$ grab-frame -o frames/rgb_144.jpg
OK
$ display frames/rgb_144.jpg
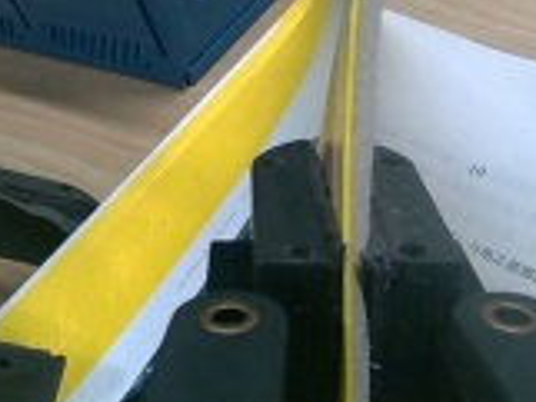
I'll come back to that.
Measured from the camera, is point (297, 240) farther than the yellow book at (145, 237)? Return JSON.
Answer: {"result": false}
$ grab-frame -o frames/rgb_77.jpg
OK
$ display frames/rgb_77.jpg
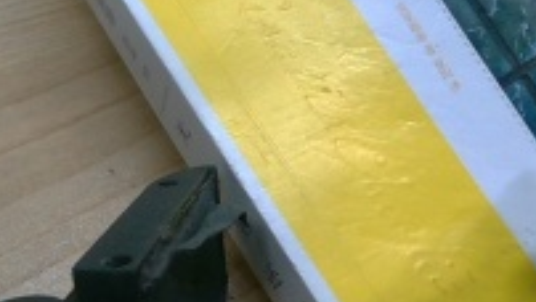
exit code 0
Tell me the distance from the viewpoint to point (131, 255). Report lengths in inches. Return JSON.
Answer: {"result_in": 2.8}
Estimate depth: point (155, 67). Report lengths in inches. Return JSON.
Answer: {"result_in": 4.0}
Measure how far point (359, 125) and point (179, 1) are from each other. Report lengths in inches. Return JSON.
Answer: {"result_in": 1.5}
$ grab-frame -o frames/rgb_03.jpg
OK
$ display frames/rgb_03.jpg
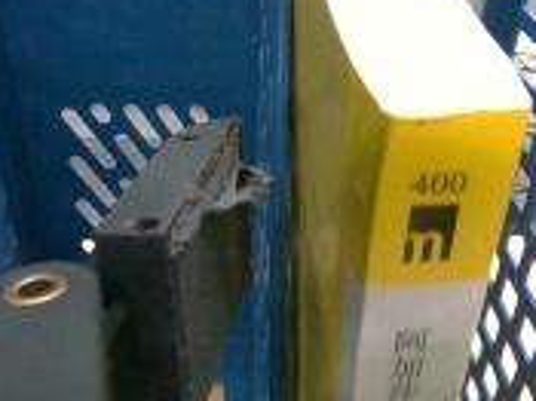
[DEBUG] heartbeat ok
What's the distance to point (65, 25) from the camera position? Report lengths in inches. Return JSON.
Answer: {"result_in": 8.6}
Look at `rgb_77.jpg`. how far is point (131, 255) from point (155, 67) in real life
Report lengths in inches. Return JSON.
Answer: {"result_in": 1.6}
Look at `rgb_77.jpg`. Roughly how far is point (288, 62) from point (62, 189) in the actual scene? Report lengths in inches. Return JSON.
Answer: {"result_in": 2.1}
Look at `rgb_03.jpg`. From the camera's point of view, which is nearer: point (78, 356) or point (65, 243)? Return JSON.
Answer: {"result": "point (78, 356)"}
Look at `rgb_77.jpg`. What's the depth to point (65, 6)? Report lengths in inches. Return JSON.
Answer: {"result_in": 6.0}
